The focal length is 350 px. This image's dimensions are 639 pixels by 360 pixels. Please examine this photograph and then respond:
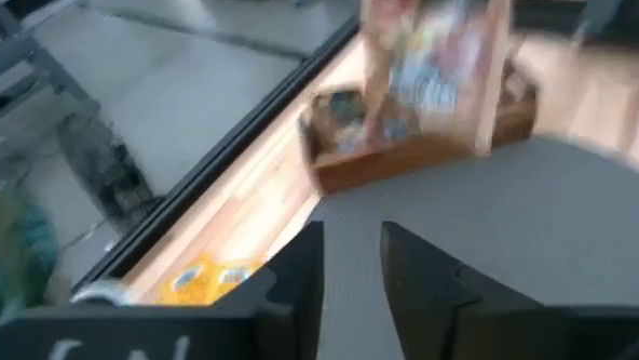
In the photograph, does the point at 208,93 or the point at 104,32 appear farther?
the point at 104,32

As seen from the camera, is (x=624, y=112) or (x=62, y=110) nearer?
(x=624, y=112)

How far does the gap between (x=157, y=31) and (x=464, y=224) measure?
3.222 m

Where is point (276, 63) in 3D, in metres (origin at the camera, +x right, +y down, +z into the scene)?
(-0.266, -0.728, 2.178)

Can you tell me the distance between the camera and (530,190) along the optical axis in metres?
0.342

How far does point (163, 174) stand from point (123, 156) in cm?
54.0

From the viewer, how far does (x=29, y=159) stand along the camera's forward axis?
2164mm

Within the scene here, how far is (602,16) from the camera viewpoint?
42.7cm

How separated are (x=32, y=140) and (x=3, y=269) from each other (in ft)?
9.050

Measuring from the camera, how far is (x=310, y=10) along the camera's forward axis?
251.2 centimetres

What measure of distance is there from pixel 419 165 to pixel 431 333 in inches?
13.13

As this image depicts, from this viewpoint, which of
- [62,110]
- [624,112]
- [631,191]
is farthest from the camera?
[62,110]

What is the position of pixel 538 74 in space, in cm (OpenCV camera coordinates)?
(27.7, -13.4, 43.6)

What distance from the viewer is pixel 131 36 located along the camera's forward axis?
296.9cm

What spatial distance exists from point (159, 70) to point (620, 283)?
2747 millimetres

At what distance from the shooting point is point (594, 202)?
12.56 inches

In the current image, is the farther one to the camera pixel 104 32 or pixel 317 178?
pixel 104 32

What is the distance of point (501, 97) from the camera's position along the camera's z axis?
376mm

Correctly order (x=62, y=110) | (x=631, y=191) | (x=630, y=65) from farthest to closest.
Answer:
(x=62, y=110)
(x=630, y=65)
(x=631, y=191)

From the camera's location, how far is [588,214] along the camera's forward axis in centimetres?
31.4

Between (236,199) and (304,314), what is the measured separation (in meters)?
0.379

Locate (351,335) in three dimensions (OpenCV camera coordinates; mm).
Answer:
(28, 134, 302)

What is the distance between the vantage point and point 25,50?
7.176 feet
